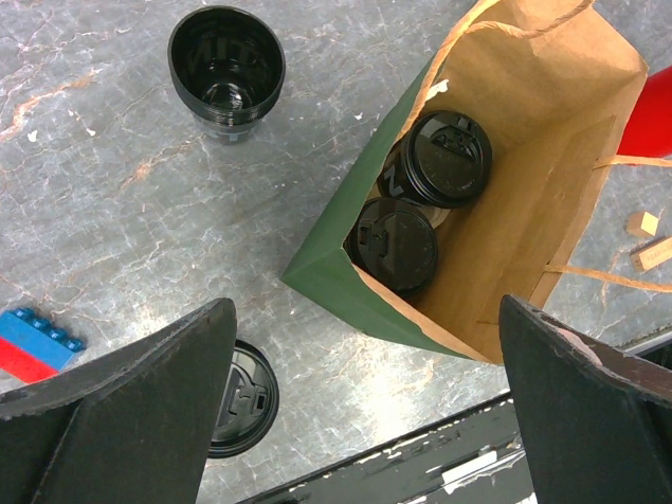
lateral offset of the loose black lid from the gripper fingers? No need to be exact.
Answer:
I'd say 11 cm left.
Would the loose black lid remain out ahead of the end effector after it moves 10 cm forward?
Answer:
No.
